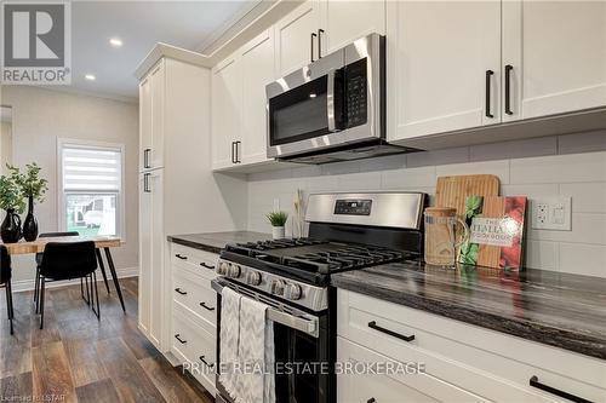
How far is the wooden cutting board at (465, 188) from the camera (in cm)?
143.6
